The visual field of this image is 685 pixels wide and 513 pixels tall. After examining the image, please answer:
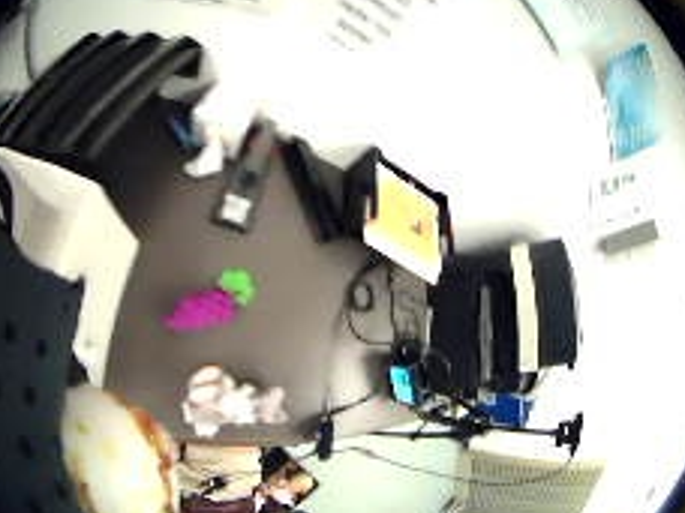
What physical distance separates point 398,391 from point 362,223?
44.5 cm

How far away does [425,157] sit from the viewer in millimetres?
582

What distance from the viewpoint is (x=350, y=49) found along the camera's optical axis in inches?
12.84

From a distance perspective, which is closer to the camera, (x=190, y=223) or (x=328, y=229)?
(x=190, y=223)

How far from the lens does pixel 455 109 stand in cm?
42.5

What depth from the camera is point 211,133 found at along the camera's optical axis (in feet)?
1.24

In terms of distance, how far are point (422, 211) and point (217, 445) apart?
78.9 cm

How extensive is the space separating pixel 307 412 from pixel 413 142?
0.69 m

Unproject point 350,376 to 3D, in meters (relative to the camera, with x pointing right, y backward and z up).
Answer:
(0.021, -0.509, -0.290)

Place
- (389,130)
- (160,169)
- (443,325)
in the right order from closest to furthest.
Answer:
(160,169) < (389,130) < (443,325)

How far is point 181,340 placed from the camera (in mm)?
330

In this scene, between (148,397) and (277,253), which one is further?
(277,253)

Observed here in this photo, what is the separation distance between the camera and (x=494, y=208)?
747 mm

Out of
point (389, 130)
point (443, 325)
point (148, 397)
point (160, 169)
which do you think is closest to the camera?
point (148, 397)

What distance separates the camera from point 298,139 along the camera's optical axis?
53.8cm

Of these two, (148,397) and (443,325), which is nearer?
(148,397)

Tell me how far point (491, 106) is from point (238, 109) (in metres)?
0.55

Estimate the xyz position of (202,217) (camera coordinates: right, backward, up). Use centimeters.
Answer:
(-28.3, -40.7, 8.0)

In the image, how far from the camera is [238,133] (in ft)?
1.28

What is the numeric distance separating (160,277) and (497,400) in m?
2.35

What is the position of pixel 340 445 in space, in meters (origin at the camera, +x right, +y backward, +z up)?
(0.011, -1.181, -1.211)

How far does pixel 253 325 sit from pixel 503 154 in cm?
75.4

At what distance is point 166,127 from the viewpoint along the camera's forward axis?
0.40m
